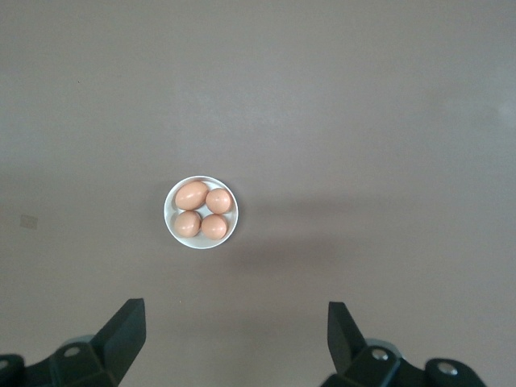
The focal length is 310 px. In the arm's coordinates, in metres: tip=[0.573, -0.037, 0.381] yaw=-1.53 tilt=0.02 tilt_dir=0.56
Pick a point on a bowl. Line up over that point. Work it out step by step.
Bowl: at (199, 241)
Going straight down, the gripper lands at: (253, 206)
Error right in the picture ≈ -0.090 m
Error up in the picture ≈ -0.052 m
Picture right, in the arm's axes = (cos(yaw), sin(yaw)) = (cos(-1.53), sin(-1.53)) = (0.041, -0.999)
Picture up, in the arm's axes = (-sin(yaw), cos(yaw)) = (0.999, 0.041)
Move = error right × picture right + error up × picture up = -0.090 × (0.041, -0.999) + (-0.052) × (0.999, 0.041) = (-0.056, 0.088) m
Target = tip + move = (0.573, -0.037) + (-0.056, 0.088) = (0.517, 0.051) m
Length of the move = √((-0.056)² + 0.088²) = 0.104 m
Already lined up (within 0.02 m)? 0.104 ≥ 0.02, so no
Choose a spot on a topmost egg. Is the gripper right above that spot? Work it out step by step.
Topmost egg: at (190, 197)
Going straight down, the gripper lands at: (253, 206)
Error right in the picture ≈ -0.101 m
Error up in the picture ≈ 0.022 m
Picture right, in the arm's axes = (cos(yaw), sin(yaw)) = (cos(-1.53), sin(-1.53)) = (0.041, -0.999)
Picture up, in the arm's axes = (-sin(yaw), cos(yaw)) = (0.999, 0.041)
Move = error right × picture right + error up × picture up = -0.101 × (0.041, -0.999) + 0.022 × (0.999, 0.041) = (0.018, 0.102) m
Target = tip + move = (0.573, -0.037) + (0.018, 0.102) = (0.591, 0.065) m
Length of the move = √(0.018² + 0.102²) = 0.104 m
Lined up (within 0.02 m)? 0.104 ≥ 0.02, so no
